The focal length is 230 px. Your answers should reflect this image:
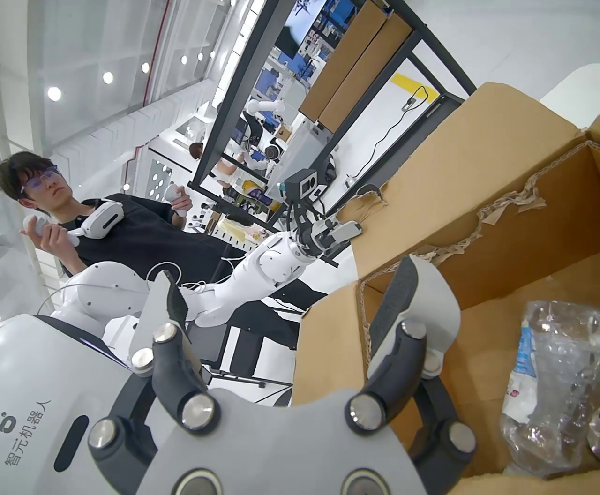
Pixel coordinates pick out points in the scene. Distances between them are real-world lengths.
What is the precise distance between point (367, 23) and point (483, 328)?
2.283 ft

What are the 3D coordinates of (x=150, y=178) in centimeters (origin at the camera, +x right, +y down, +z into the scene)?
(-282.0, -135.8, 430.3)

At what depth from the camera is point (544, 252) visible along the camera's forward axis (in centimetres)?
22.3

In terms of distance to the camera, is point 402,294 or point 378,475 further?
point 402,294

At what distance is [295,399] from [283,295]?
0.705 m

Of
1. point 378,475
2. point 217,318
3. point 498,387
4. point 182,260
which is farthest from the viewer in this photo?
point 182,260

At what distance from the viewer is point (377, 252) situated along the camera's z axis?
278 millimetres

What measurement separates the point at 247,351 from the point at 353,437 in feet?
3.805

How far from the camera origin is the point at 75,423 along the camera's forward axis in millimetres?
274

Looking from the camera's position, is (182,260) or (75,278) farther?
(182,260)

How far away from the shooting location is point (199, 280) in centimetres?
79.3

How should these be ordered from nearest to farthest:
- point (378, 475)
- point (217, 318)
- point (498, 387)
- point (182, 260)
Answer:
point (378, 475) → point (498, 387) → point (217, 318) → point (182, 260)

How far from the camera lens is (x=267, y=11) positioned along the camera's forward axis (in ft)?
1.614

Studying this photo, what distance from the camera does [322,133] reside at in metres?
0.697

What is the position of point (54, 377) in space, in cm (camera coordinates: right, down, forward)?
(-32.2, 16.9, 27.8)

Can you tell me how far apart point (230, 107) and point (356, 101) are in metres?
0.358

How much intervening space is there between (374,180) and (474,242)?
897 millimetres

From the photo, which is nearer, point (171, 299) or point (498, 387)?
point (171, 299)

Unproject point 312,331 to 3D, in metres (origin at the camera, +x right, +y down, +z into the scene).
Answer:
(0.022, 0.116, 0.320)

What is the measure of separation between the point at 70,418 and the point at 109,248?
559 millimetres

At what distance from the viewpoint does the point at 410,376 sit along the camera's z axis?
0.065 m

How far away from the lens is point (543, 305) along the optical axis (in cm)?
21.1

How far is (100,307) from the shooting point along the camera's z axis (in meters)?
0.397
